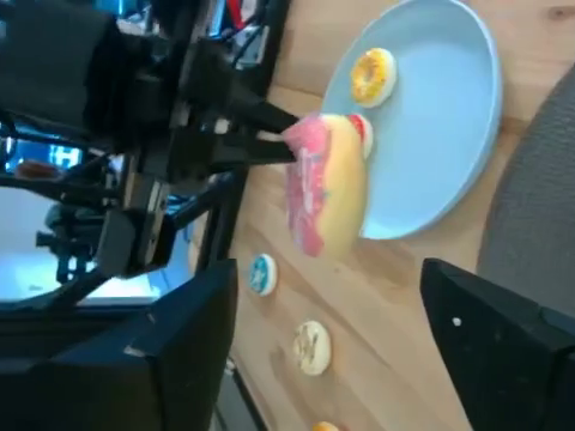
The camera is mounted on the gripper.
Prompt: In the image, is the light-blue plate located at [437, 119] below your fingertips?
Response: No

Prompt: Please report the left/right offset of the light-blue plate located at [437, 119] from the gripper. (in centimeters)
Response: Right by 9 cm

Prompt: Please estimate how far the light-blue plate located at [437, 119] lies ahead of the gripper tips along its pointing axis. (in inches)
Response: Approximately 8 in

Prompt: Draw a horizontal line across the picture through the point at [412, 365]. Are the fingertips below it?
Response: No

